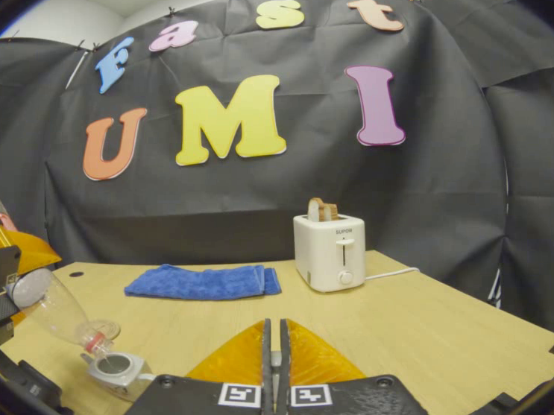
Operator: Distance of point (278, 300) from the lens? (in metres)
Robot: 0.465m
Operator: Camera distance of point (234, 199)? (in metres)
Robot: 0.733m
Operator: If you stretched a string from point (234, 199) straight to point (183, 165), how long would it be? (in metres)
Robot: 0.218m
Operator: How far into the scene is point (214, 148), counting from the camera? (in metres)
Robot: 0.738m
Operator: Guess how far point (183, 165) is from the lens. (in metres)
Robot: 0.753m
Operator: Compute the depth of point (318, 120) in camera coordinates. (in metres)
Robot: 0.687m
